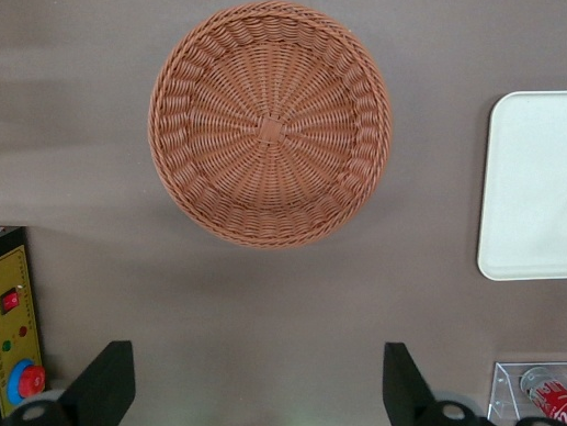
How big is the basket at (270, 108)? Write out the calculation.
True span ≈ 29.1 cm
Opposite edges: (270, 1), (270, 247)
Apparent span = 247 − 1 = 246 px
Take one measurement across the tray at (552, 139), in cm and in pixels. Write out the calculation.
True span ≈ 26.6 cm
Opposite edges: (559, 91), (559, 277)
Apparent span = 277 − 91 = 186 px
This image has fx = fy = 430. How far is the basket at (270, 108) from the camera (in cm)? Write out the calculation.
Depth = focal length × true span ÷ apparent span = 430 × 29.1 ÷ 246 = 50.9 cm
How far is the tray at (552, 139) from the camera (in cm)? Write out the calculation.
Depth = focal length × true span ÷ apparent span = 430 × 26.6 ÷ 186 = 61.5 cm
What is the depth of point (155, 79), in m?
0.548
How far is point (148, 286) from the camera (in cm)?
62.0
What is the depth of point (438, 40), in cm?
54.2
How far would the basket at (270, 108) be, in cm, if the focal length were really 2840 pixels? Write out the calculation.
Depth = focal length × true span ÷ apparent span = 2840 × 29.1 ÷ 246 = 336.0 cm
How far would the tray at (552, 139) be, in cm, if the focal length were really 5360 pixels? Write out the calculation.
Depth = focal length × true span ÷ apparent span = 5360 × 26.6 ÷ 186 = 766.5 cm
